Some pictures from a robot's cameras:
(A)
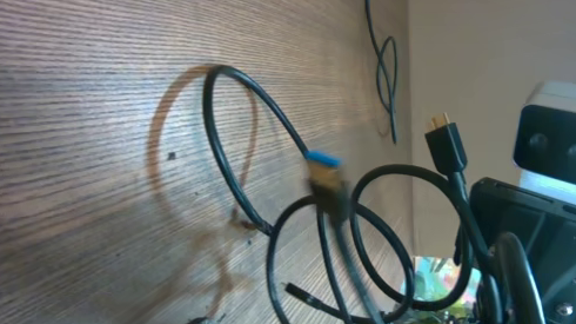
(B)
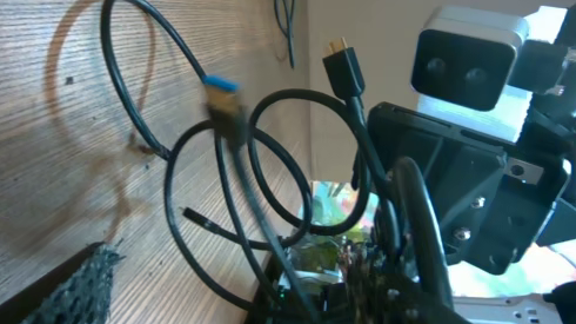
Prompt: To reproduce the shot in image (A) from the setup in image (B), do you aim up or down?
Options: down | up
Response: up

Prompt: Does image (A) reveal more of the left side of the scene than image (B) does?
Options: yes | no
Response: yes

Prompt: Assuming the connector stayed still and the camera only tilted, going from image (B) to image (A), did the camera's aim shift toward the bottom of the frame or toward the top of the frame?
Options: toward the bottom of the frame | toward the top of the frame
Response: toward the top of the frame

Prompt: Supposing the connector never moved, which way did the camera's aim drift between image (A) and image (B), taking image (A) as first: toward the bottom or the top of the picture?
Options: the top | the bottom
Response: the bottom

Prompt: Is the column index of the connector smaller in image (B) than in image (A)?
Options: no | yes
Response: yes

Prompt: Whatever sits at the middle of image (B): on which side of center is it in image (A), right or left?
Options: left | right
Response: right

